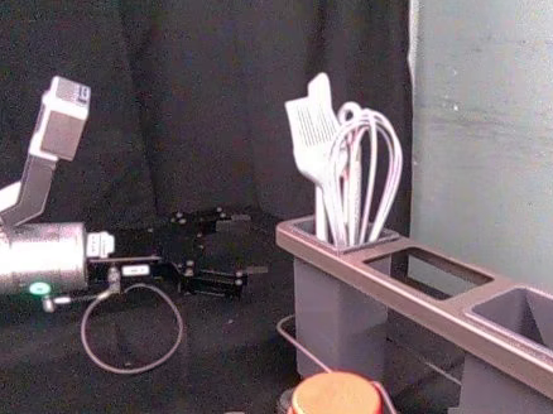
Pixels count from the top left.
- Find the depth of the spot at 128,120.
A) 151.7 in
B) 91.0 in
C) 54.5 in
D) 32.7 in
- D
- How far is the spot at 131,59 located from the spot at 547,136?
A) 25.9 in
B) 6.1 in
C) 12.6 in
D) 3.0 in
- A
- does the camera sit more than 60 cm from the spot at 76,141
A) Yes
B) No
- B
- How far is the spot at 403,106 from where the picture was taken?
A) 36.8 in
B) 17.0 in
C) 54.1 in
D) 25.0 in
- A
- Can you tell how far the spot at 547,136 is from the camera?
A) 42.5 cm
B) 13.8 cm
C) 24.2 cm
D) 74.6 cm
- D
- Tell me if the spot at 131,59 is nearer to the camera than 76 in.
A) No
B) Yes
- B
